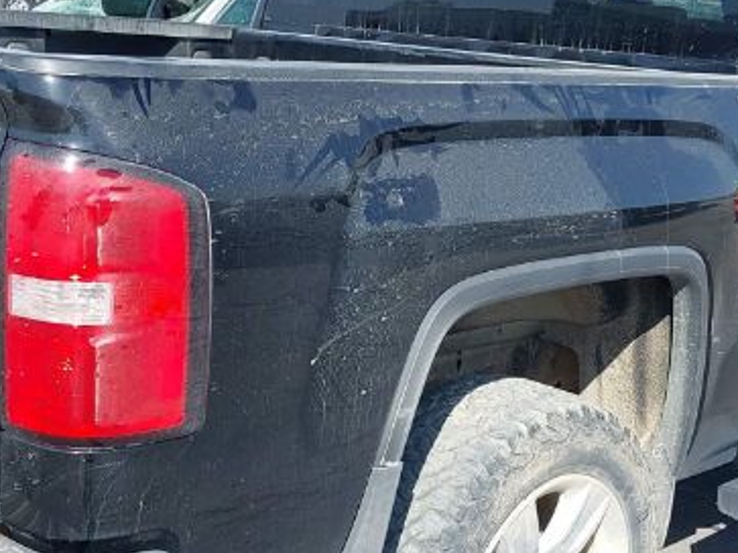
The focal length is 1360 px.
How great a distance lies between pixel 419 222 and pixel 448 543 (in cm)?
63

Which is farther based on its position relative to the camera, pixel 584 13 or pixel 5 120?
pixel 584 13

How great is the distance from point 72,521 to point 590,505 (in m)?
1.26

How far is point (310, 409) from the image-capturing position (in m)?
2.34

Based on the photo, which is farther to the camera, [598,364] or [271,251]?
[598,364]

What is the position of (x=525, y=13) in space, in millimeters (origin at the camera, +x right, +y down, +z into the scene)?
(449, -755, 3887)

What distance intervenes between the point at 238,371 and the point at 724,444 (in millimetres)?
1753

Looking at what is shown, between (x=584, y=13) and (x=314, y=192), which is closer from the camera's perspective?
(x=314, y=192)

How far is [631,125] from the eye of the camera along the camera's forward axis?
2948 mm

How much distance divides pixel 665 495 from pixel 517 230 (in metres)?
0.96

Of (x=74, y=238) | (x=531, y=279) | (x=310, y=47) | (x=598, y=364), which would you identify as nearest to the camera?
(x=74, y=238)

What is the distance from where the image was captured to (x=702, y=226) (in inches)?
122

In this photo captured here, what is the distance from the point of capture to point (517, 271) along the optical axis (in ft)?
8.66

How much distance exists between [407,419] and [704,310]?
0.98 meters

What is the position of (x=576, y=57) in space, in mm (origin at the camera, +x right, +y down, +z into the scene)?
(574, -605, 3757)

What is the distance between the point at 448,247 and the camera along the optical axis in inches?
97.8

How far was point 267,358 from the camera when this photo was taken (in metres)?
2.24

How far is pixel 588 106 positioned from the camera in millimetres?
2829

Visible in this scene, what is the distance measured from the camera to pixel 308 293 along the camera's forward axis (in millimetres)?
2271

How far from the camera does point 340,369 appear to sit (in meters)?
2.36

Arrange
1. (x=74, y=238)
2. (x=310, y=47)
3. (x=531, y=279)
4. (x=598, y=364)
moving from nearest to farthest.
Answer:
(x=74, y=238), (x=531, y=279), (x=598, y=364), (x=310, y=47)

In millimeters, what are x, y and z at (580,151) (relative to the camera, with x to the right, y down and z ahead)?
(435, -258, 2803)

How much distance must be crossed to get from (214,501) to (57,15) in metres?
2.78
